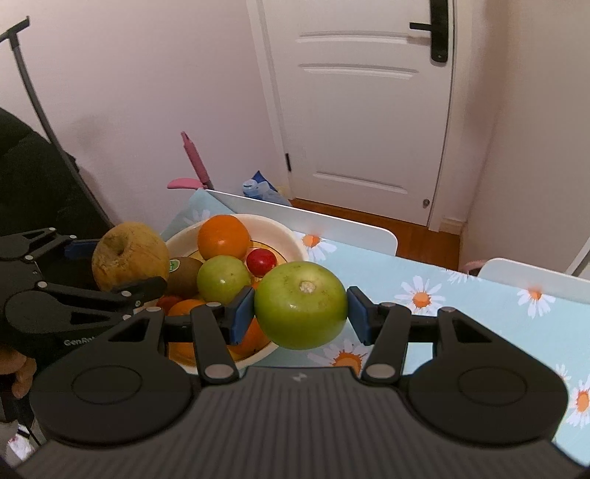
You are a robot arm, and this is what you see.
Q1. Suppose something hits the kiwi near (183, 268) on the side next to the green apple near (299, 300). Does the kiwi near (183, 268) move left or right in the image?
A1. left

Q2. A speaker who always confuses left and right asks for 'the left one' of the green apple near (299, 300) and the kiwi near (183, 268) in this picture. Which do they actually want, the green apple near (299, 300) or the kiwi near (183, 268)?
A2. the green apple

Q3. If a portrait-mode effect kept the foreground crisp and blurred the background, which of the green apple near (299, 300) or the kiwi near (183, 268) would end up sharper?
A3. the green apple

